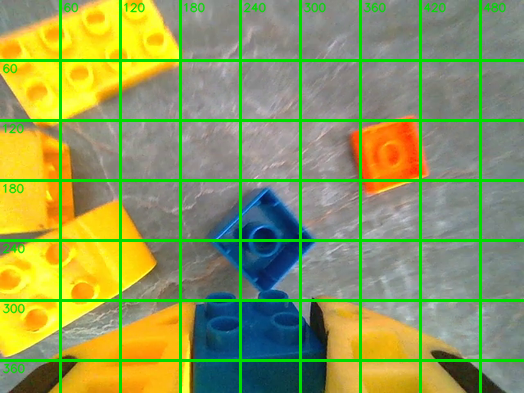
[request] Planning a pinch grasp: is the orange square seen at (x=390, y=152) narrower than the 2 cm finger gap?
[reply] No
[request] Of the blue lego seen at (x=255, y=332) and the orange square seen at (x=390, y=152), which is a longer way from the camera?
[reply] The orange square
